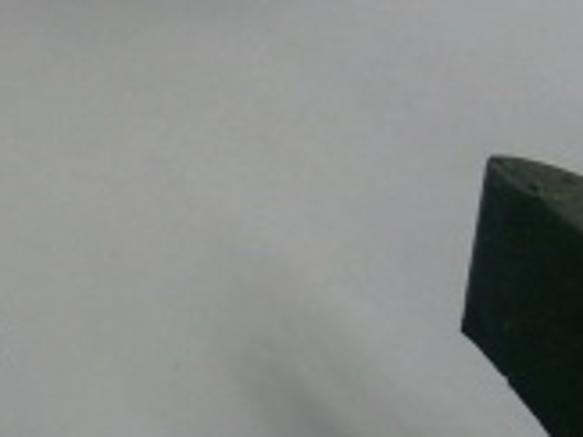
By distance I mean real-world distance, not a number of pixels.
Euclidean distance pixel x=384, y=77 to pixel x=134, y=413: 4.4 inches
pixel x=359, y=152 to pixel x=44, y=410 dist: 3.8 inches
pixel x=216, y=16 depth (from camera): 9.3 inches
camera range to pixel x=134, y=413: 6.3 inches
range pixel x=230, y=359 to pixel x=216, y=16: 4.6 inches
camera depth of pixel x=359, y=152: 7.8 inches
range to pixel x=177, y=134: 8.2 inches
pixel x=230, y=359 camera range: 6.5 inches
